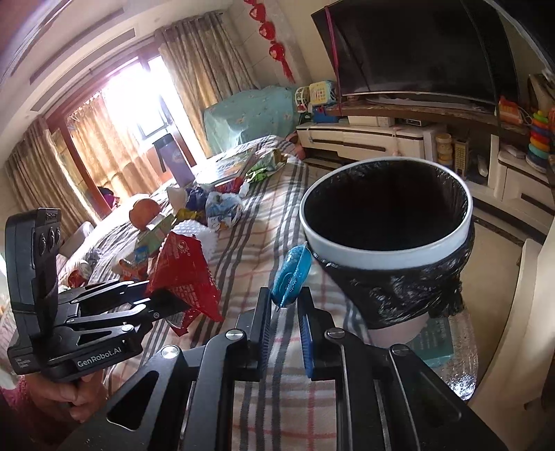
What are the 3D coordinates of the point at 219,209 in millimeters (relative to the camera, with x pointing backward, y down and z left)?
(-301, -42, 91)

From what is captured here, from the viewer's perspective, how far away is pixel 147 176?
3187mm

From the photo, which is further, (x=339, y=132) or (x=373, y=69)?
(x=339, y=132)

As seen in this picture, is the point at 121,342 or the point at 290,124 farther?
the point at 290,124

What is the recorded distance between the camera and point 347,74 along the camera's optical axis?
1079 mm

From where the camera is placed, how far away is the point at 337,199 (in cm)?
29.1

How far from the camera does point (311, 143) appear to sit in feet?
5.27

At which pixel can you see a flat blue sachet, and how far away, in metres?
(289,274), 0.115 metres

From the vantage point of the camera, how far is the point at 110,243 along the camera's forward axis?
536 millimetres

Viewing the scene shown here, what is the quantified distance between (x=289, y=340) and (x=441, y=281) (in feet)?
0.46

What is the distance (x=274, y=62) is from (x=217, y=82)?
2.706 feet

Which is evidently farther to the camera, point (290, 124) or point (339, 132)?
point (290, 124)

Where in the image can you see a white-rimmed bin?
[347,246]

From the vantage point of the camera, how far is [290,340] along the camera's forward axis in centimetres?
15.0

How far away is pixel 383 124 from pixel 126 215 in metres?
2.01

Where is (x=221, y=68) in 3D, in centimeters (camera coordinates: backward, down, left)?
(-191.9, -207.8, 73.8)

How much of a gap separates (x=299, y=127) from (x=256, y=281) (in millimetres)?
1739

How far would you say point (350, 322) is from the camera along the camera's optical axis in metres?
0.17

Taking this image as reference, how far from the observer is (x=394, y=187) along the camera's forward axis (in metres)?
0.28
